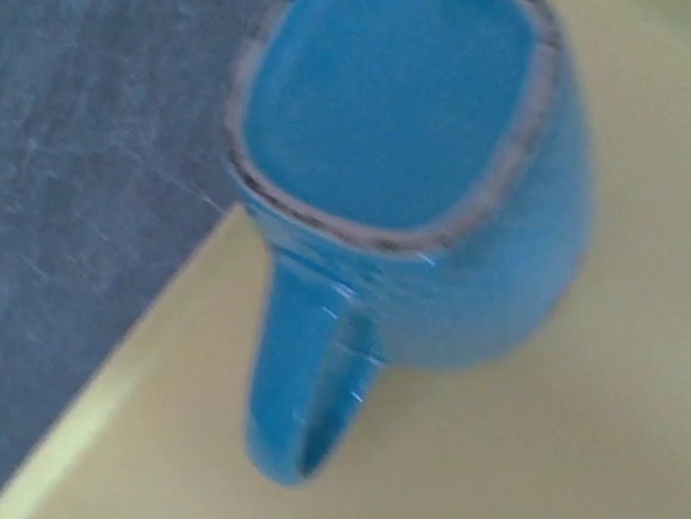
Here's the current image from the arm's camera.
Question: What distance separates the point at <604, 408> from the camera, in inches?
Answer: ~7.3 in

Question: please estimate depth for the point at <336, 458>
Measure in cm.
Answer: ~19.9 cm

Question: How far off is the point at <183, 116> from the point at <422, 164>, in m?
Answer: ~0.156 m

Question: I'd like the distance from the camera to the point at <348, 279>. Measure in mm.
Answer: ~111 mm

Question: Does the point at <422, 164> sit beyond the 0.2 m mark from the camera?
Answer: no

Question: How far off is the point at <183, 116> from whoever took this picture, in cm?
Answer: ~23.8 cm

